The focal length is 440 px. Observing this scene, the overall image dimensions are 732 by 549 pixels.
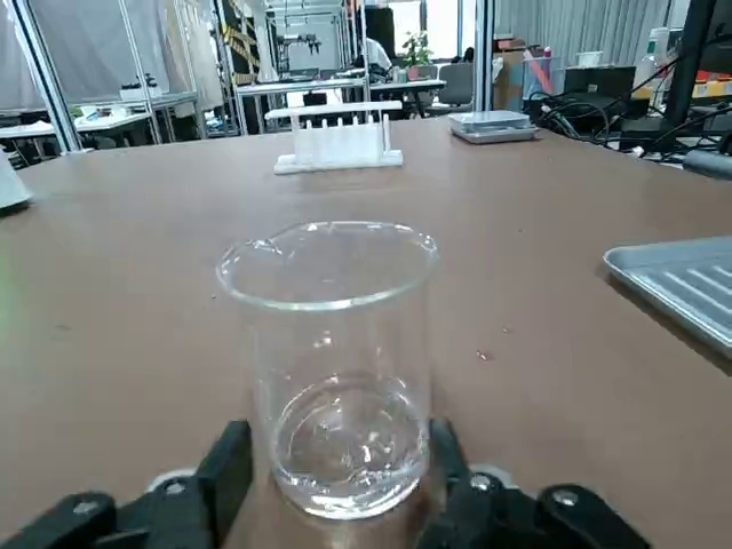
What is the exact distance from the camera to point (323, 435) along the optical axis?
7.18 inches

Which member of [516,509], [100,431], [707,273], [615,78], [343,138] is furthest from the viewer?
[615,78]

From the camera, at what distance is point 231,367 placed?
0.26m

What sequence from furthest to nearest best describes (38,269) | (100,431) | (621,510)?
(38,269) → (100,431) → (621,510)

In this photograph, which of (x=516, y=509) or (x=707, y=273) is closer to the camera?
(x=516, y=509)

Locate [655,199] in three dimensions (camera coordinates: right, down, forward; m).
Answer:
(0.321, -0.086, 0.490)

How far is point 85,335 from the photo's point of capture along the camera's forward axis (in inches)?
12.22

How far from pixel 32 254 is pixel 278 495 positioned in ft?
1.49

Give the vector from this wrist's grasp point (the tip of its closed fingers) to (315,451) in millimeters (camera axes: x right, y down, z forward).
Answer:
(-13, 17, 24)

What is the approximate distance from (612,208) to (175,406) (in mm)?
459

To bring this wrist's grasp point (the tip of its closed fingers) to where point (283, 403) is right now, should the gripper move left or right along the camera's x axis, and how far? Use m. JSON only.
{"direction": "left", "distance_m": 0.027}

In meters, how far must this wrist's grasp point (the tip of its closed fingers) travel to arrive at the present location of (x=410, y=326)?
0.05

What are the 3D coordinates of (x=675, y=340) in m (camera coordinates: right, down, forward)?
(0.180, 0.037, 0.257)

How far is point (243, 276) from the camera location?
17.2cm

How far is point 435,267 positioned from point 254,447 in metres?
0.22

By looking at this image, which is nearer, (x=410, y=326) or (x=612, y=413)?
(x=410, y=326)

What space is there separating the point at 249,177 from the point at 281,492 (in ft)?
2.11

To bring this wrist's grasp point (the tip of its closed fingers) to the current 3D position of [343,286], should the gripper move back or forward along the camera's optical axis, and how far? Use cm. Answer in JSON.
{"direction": "forward", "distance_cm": 3.4}

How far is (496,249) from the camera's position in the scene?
0.40 metres

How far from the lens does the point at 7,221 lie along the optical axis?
610 millimetres

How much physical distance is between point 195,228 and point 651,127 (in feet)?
2.60

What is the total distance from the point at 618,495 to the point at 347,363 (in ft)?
0.39

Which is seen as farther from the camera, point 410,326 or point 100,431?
point 100,431

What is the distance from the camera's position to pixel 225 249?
1.468 ft

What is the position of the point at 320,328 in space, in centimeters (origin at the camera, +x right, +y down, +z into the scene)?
(-1.9, 2.1, 17.9)

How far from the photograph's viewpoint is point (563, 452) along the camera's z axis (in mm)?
191

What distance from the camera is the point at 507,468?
0.19 m
